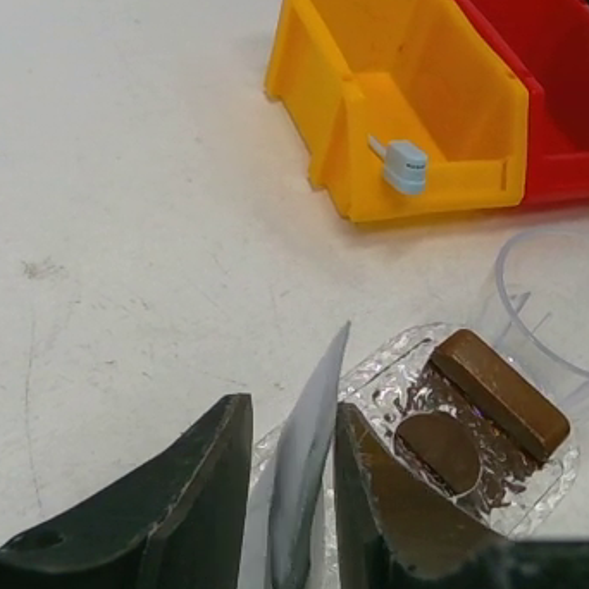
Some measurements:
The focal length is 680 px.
Question: You're trying to reach the yellow bin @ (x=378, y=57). Move left or right?
Answer: right

Question: Teleop check — nudging the hand 50 cm forward, would it still be short of the yellow bin? (Y/N)
Answer: N

